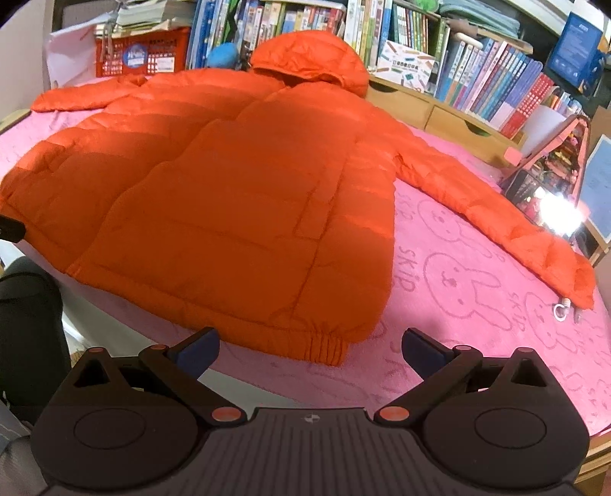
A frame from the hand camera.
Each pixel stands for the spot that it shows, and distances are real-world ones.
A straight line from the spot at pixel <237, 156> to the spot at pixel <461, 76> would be 550 mm long.
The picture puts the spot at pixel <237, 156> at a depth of 254 mm.
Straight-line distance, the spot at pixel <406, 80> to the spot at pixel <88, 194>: 606 mm.
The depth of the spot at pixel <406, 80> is 502 mm.
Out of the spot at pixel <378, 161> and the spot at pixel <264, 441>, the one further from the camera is the spot at pixel <378, 161>.
